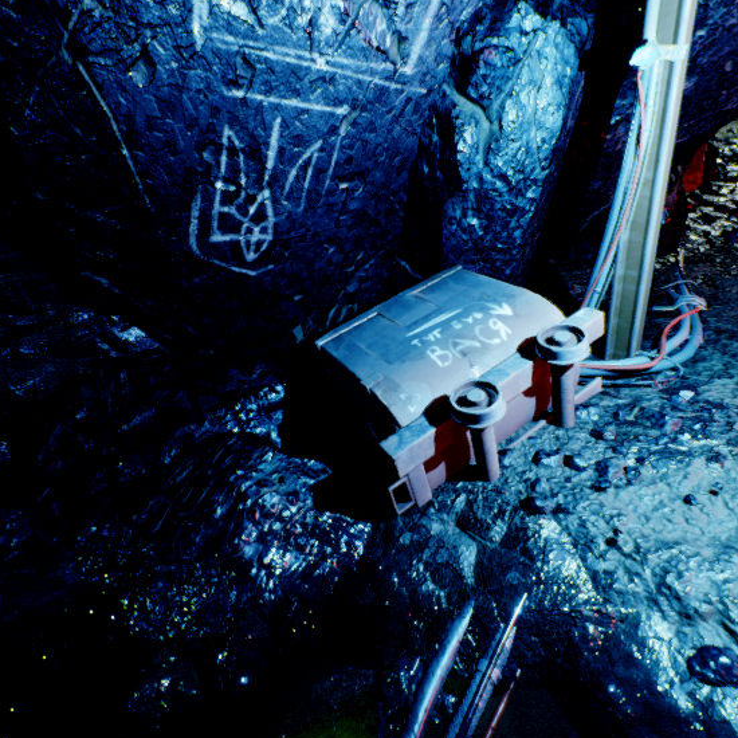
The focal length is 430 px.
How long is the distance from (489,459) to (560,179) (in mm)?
2495

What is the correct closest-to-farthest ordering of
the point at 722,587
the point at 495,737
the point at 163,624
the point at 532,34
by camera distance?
the point at 495,737 < the point at 722,587 < the point at 163,624 < the point at 532,34

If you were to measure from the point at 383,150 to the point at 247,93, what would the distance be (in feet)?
3.24

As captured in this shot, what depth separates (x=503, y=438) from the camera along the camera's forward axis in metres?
2.73

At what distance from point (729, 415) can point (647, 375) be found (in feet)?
1.87

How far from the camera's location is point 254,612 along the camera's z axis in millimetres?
2156

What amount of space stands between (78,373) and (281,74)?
2.53 m

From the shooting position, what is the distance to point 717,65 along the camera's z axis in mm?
2809

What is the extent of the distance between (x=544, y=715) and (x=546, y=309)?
6.70ft

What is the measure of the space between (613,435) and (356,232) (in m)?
2.24

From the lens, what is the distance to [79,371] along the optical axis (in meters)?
3.21

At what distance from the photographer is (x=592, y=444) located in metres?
2.54

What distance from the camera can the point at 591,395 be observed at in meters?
2.94

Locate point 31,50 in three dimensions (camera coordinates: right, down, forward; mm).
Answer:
(-1380, -1308, 1715)

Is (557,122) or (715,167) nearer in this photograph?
(557,122)

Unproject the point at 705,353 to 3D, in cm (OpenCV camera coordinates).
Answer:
(242, -12, 305)

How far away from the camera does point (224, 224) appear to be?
2620mm

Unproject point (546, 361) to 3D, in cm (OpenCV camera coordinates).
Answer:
(99, -5, 237)

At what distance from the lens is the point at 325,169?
2.67m

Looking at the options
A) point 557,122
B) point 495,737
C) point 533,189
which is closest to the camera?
point 495,737

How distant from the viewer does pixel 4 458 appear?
9.77 feet

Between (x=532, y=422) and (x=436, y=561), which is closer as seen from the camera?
(x=436, y=561)

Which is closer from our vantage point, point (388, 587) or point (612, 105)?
point (388, 587)
